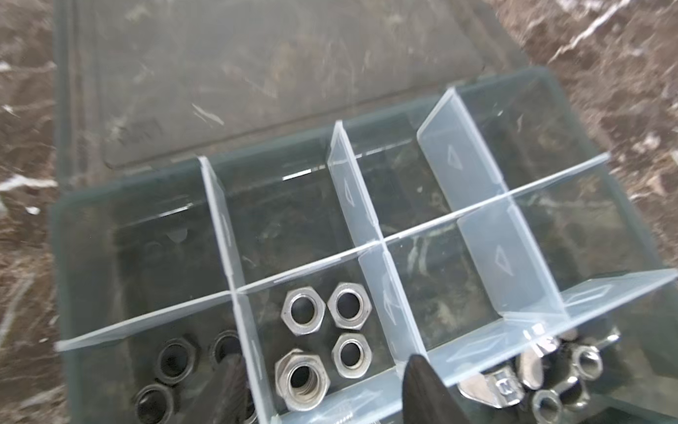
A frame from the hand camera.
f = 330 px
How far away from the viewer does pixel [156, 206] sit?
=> Roughly 19.2 cm
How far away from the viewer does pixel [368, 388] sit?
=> Roughly 18.2 cm
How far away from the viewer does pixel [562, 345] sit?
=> Roughly 21.3 cm
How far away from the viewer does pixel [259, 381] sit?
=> Roughly 14.9 cm
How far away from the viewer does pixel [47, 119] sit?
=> Roughly 21.1 cm
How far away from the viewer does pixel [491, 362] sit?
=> Roughly 15.7 cm
